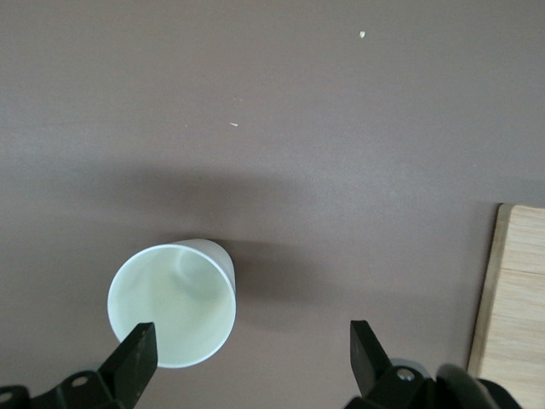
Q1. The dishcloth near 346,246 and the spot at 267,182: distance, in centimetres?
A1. This photo doesn't show any dishcloth.

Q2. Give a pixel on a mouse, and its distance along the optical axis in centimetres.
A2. I can't tell, because I don't see any mouse.

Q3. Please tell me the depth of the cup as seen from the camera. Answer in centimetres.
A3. It's about 25.1 cm away.

